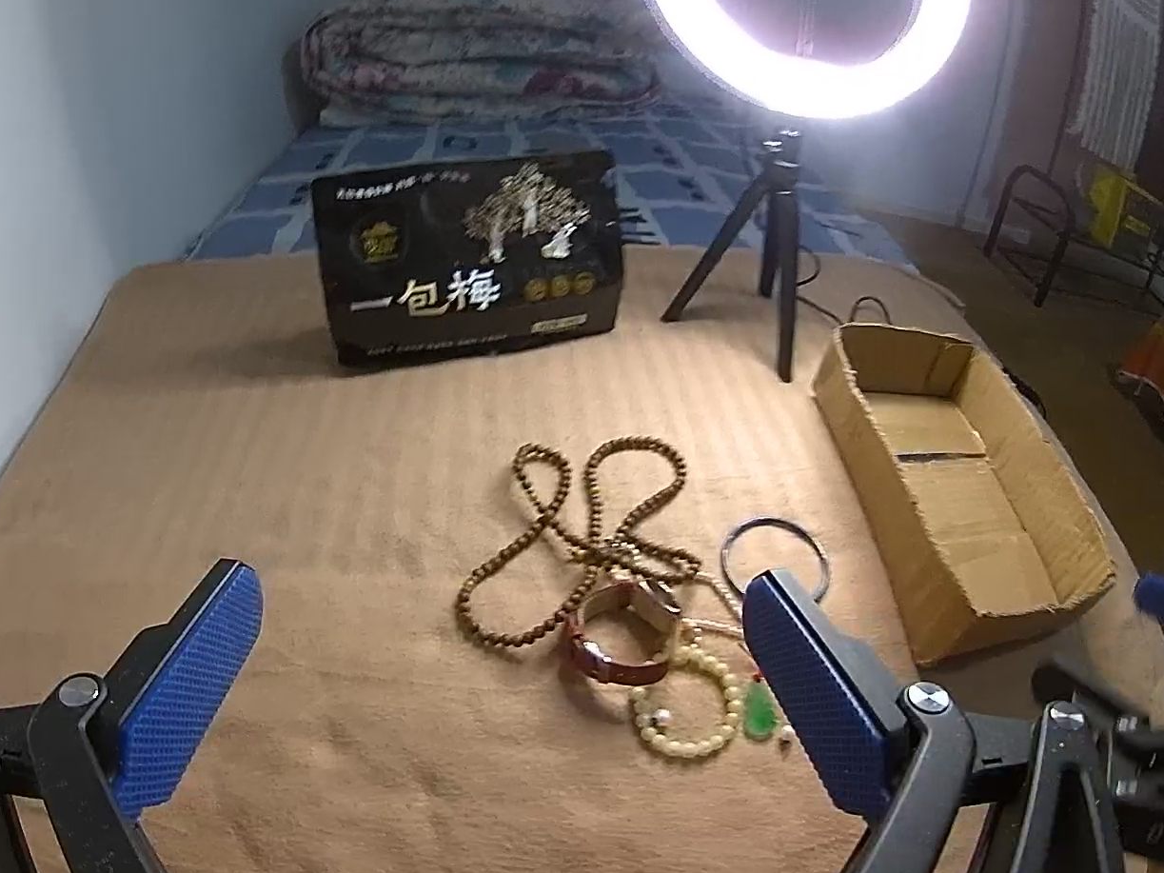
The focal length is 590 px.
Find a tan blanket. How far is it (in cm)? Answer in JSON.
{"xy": [304, 517], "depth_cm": 34.8}
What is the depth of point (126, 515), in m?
0.339
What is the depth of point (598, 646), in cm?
28.4
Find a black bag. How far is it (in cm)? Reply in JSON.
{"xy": [476, 259], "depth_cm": 43.5}
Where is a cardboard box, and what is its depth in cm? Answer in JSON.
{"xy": [960, 488], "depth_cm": 34.0}
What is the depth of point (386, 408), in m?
0.425
